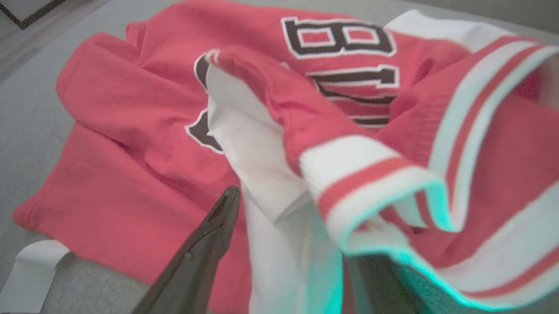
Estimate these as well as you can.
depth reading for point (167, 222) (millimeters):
127
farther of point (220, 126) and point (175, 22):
point (175, 22)
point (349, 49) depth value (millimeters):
130
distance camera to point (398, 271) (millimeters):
61
